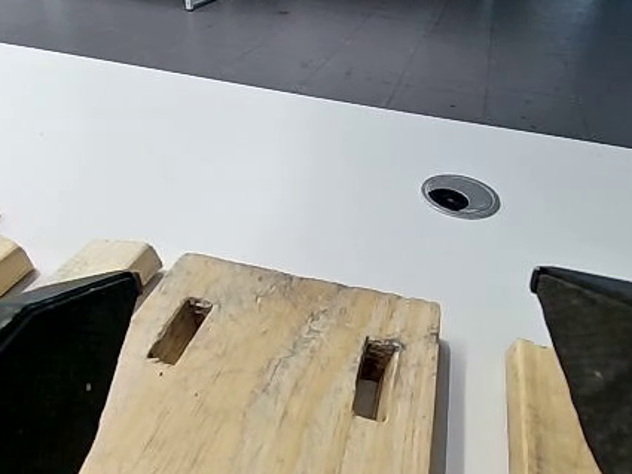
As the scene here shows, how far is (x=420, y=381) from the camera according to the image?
17.8 centimetres

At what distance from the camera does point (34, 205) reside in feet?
1.027

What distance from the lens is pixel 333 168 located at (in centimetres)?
36.0

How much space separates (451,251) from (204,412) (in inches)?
7.15

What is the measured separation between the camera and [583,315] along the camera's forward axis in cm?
7.5

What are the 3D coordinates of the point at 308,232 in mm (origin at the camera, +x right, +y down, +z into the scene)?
(-5, -3, 298)

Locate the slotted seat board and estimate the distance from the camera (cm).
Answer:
(271, 434), 16.1 cm

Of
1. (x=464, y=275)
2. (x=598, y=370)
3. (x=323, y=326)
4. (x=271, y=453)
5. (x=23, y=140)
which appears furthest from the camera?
(x=23, y=140)

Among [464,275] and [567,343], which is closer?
[567,343]

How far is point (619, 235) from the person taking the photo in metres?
0.301

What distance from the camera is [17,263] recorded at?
247 mm

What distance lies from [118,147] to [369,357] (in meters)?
0.282

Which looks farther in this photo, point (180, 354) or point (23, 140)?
point (23, 140)

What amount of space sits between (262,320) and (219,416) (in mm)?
48

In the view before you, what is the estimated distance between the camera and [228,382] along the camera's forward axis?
0.586 ft

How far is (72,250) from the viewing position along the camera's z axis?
10.98 inches

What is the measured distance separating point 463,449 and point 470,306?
0.277ft

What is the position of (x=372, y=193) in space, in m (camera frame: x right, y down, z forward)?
(0.042, -0.032, 0.334)
